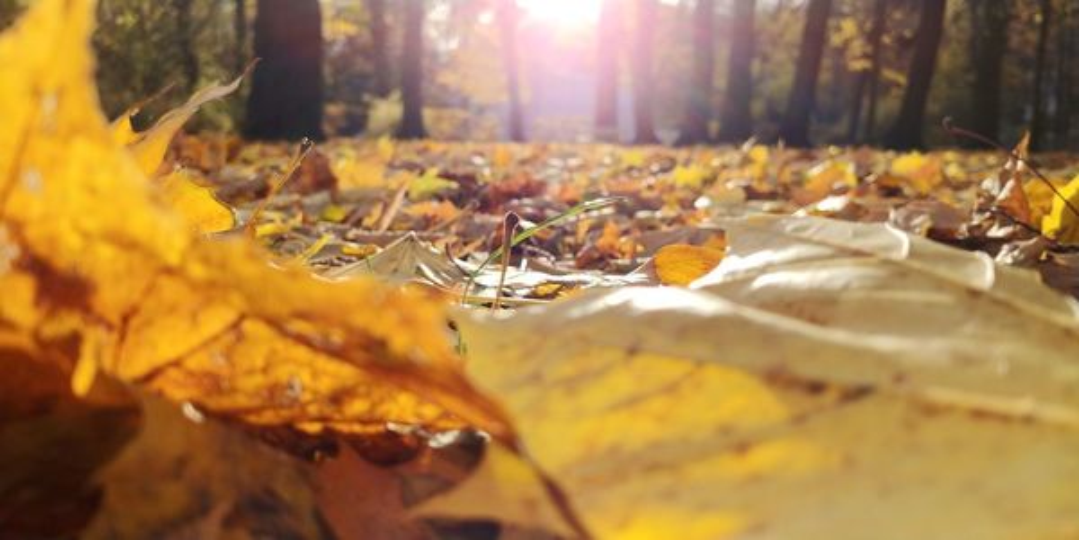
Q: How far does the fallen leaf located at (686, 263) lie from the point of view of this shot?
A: Approx. 0.838 meters.
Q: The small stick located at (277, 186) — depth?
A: Approx. 0.793 meters.
